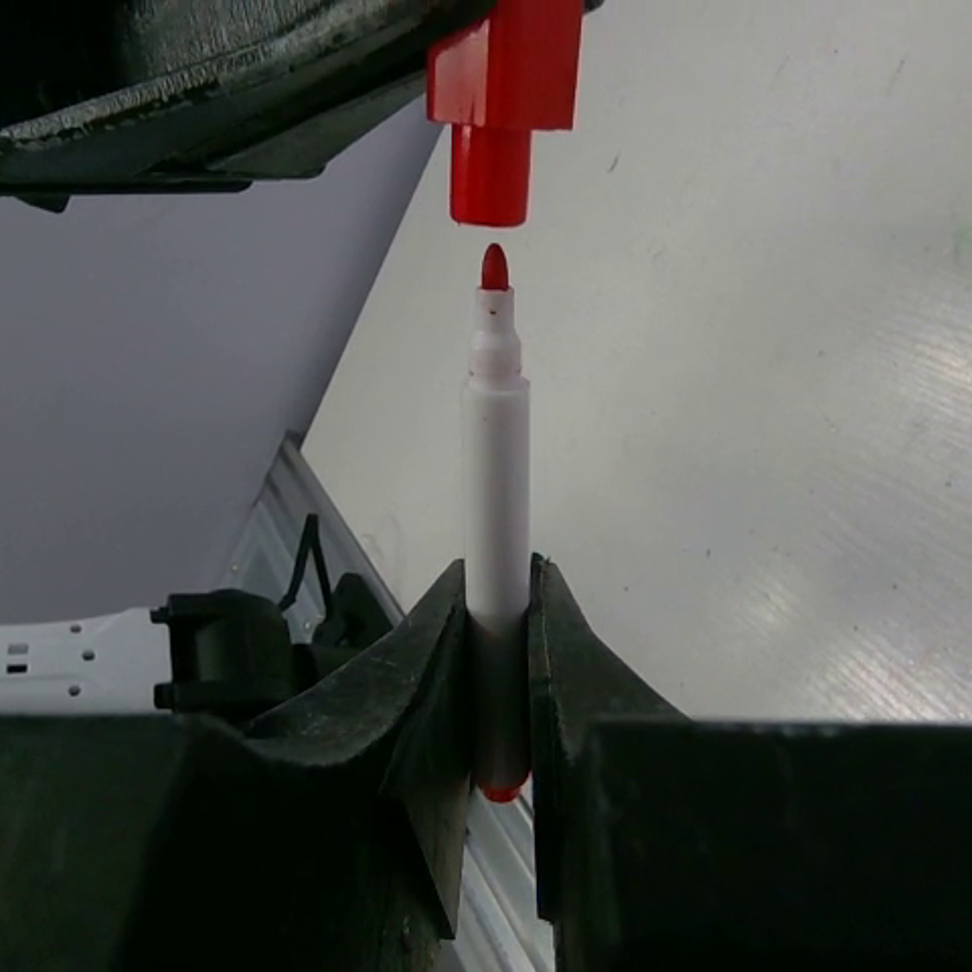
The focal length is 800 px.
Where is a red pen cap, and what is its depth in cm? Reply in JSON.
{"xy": [505, 75], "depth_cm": 8.3}
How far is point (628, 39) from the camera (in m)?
0.477
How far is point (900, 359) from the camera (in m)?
0.311
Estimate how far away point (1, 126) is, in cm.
11.2
